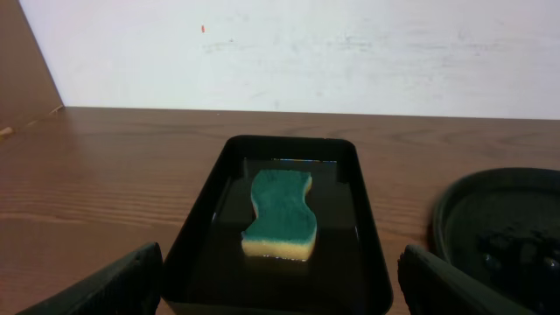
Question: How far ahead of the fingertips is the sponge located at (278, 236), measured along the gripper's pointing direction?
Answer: roughly 0.143 meters

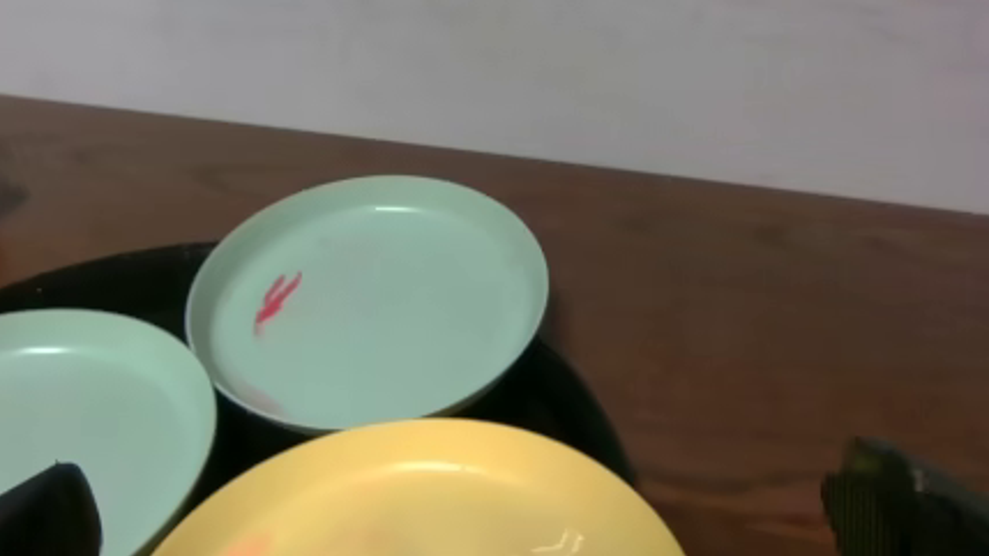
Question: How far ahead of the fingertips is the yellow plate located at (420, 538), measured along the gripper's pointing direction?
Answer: roughly 0.131 meters

